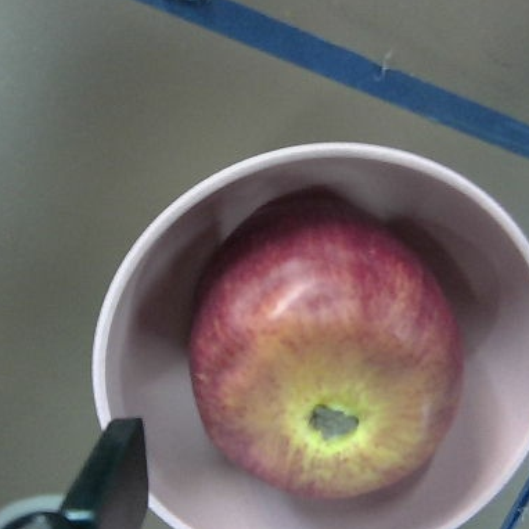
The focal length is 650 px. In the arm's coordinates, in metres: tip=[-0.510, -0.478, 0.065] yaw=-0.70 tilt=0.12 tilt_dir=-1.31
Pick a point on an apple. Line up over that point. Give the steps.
Apple: pixel (324, 345)
Where the gripper would land: (337, 437)
Error right in the image ≈ -0.003 m
Error up in the image ≈ 0.027 m
Image right, in the arm's axes = (cos(yaw), sin(yaw)) = (cos(-0.70), sin(-0.70)) = (0.765, -0.644)
Image up, in the arm's axes = (-sin(yaw), cos(yaw)) = (0.644, 0.765)
Move = error right · image right + error up · image up = -0.003 · (0.765, -0.644) + 0.027 · (0.644, 0.765) = (0.015, 0.023) m
New position = tip + move = (-0.510, -0.478) + (0.015, 0.023) = (-0.495, -0.455) m
Length of the move = √(0.015² + 0.023²) = 0.027 m
Lined up before moving (within 0.02 m)? 0.027 ≥ 0.02, so no
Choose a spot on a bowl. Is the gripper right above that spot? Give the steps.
Bowl: pixel (483, 262)
Where the gripper would land: (337, 437)
Error right in the image ≈ 0.046 m
Error up in the image ≈ 0.035 m
Image right, in the arm's axes = (cos(yaw), sin(yaw)) = (cos(-0.70), sin(-0.70)) = (0.765, -0.644)
Image up, in the arm's axes = (-sin(yaw), cos(yaw)) = (0.644, 0.765)
Move = error right · image right + error up · image up = 0.046 · (0.765, -0.644) + 0.035 · (0.644, 0.765) = (0.058, -0.003) m
New position = tip + move = (-0.510, -0.478) + (0.058, -0.003) = (-0.452, -0.481) m
Length of the move = √(0.058² + (-0.003)²) = 0.058 m
Lined up (within 0.02 m)? 0.058 ≥ 0.02, so no
